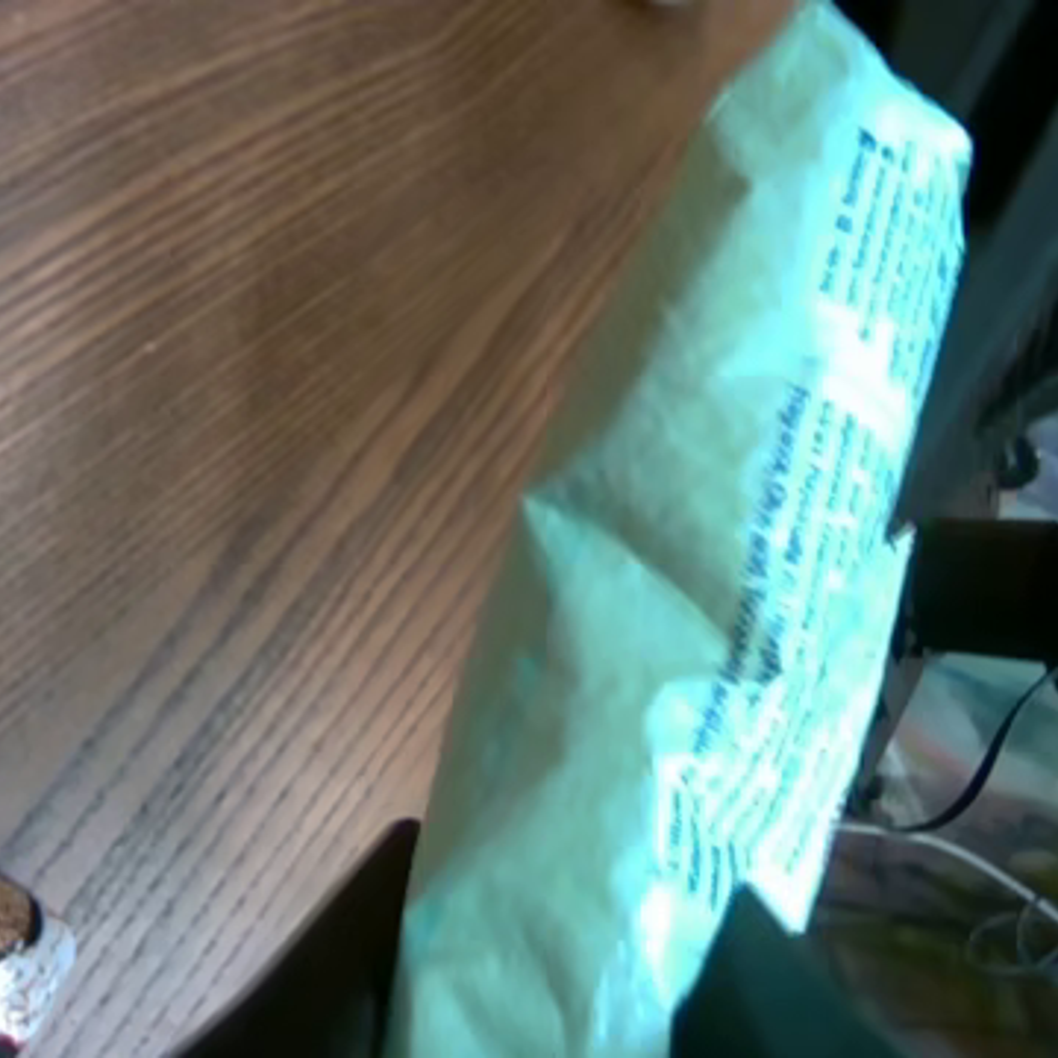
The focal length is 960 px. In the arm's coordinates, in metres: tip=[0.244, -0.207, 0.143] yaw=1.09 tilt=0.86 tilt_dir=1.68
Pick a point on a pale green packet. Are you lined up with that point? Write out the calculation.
Pale green packet: pixel (668, 700)
Where the gripper would land if lowered straight down: (48, 669)
Error right in the picture: about -0.010 m (measured parallel to the ground, though from here the point appears right of the landing spot)
Error up in the picture: about 0.022 m (measured parallel to the ground, though from here the point appears below the landing spot)
Picture right, in the arm's axes = (cos(yaw), sin(yaw)) = (cos(1.09), sin(1.09)) = (0.462, 0.887)
Picture up, in the arm's axes = (-sin(yaw), cos(yaw)) = (-0.887, 0.462)
Move = error right * picture right + error up * picture up = -0.010 * (0.462, 0.887) + 0.022 * (-0.887, 0.462) = (-0.024, 0.001) m
Target = tip + move = (0.244, -0.207) + (-0.024, 0.001) = (0.220, -0.206) m
Length of the move = sqrt((-0.024)^2 + 0.001^2) = 0.024 m
Lined up (within 0.02 m)? 0.024 >= 0.02, so no
